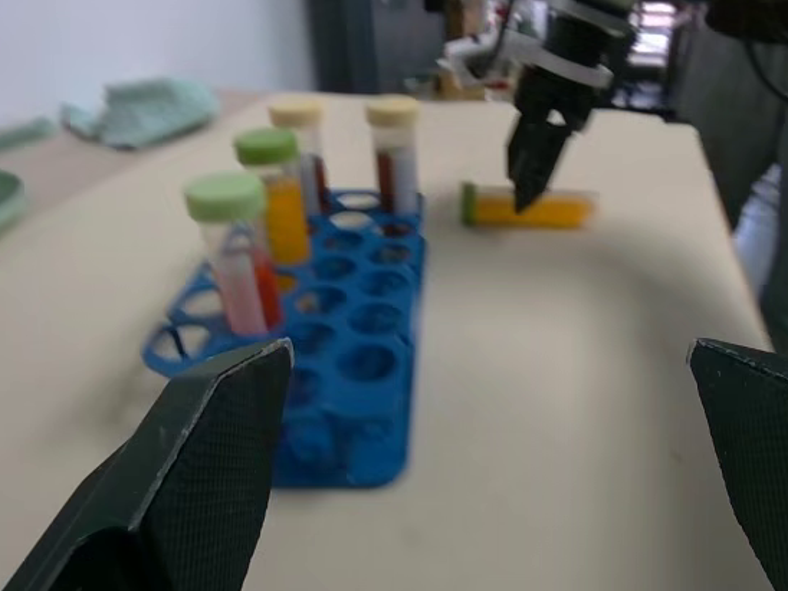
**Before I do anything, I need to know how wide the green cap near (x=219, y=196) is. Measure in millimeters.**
32 millimeters.

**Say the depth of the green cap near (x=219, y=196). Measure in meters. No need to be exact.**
0.24 meters.

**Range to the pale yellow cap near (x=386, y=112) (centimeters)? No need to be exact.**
36 centimeters.

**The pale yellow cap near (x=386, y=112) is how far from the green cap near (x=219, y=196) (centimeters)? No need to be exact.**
15 centimeters.

